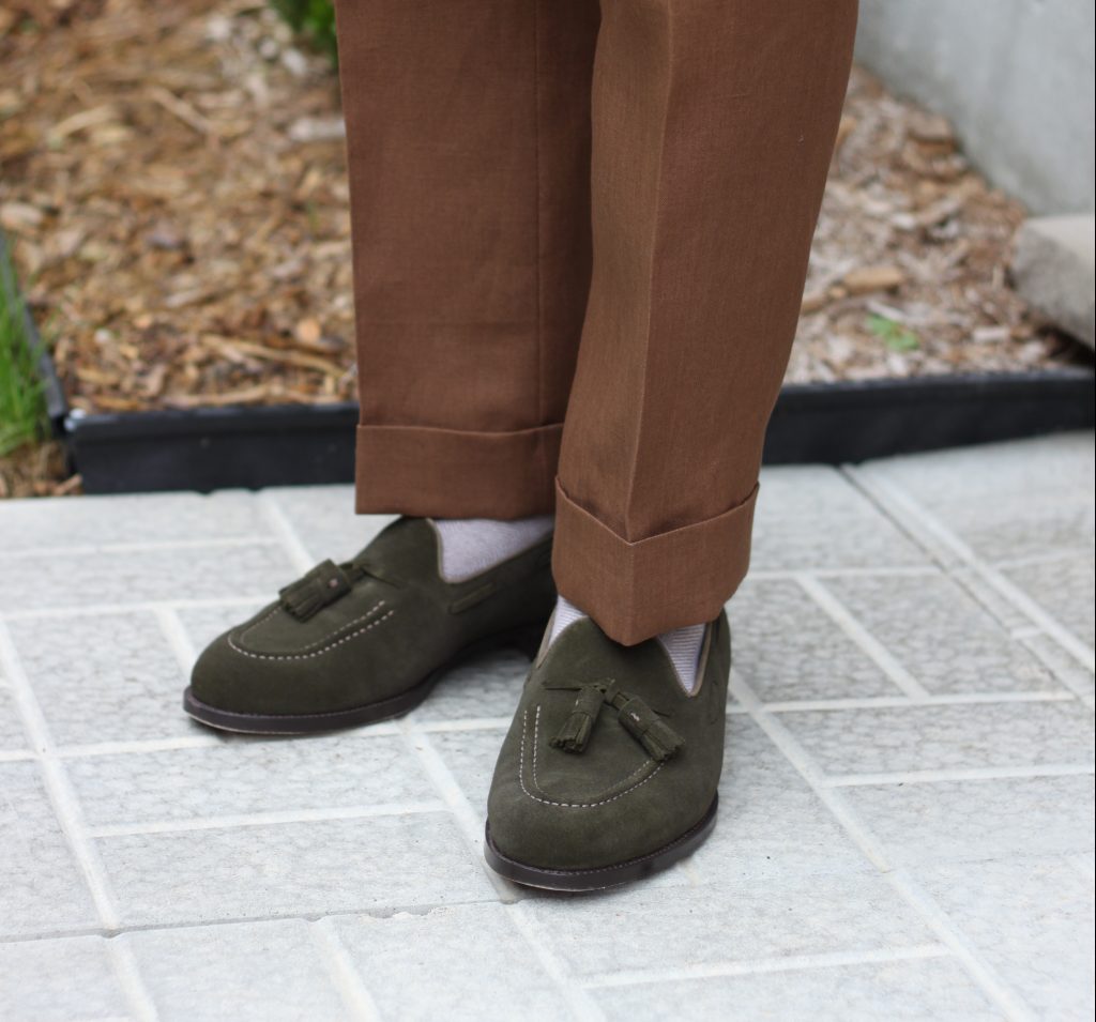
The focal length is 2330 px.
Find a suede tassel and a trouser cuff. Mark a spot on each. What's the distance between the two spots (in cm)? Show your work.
Suede tassel: pixel (315, 591), depth ~ 142.5 cm
Trouser cuff: pixel (456, 472), depth ~ 143.5 cm
Difference across the image ~ 11.3 cm
Depth difference = 143.5 - 142.5 = 1.0 cm
Distance = sqrt(difference across the image**2 + depth difference**2) = sqrt(11.3**2 + 1.0**2) = 11.3 cm
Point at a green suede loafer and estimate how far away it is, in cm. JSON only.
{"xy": [367, 637], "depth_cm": 141.4}
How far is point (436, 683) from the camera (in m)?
1.466
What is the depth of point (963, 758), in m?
1.460
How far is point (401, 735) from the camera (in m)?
1.429
